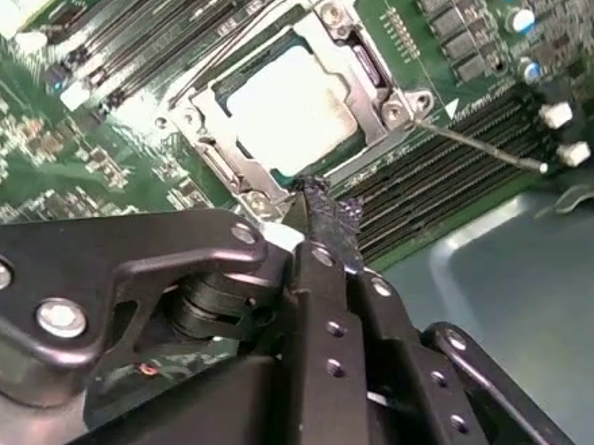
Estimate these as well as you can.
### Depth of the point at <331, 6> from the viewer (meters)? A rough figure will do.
~0.20 m

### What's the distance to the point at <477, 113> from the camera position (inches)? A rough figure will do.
~9 in

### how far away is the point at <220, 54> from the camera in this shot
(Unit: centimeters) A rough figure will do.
~21 cm

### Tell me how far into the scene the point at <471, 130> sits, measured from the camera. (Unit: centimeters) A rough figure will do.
~23 cm

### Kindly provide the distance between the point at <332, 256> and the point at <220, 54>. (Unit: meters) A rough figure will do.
~0.12 m

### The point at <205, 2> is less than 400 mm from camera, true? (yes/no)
Yes

